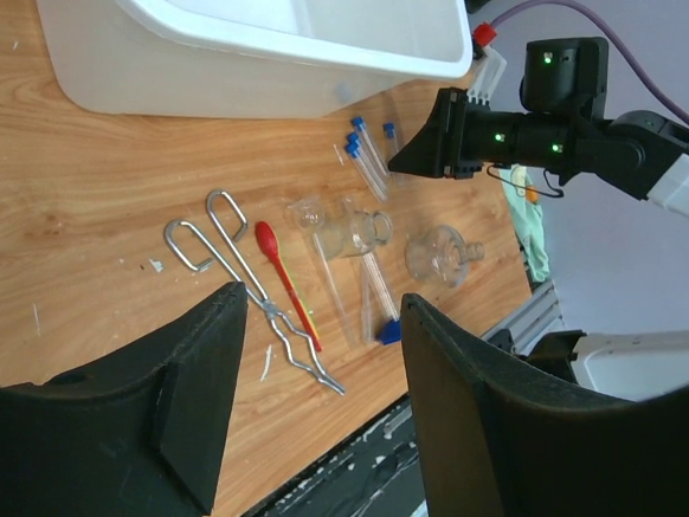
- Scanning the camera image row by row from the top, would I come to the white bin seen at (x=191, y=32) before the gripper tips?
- Yes.
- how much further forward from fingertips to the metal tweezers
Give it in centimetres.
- Approx. 15 centimeters.
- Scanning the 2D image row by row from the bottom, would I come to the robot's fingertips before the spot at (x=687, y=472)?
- No.
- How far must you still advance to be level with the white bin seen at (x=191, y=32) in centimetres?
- Approx. 14 centimeters.
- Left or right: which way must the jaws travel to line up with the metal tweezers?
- Left.
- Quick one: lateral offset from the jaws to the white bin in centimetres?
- Left 7 centimeters.
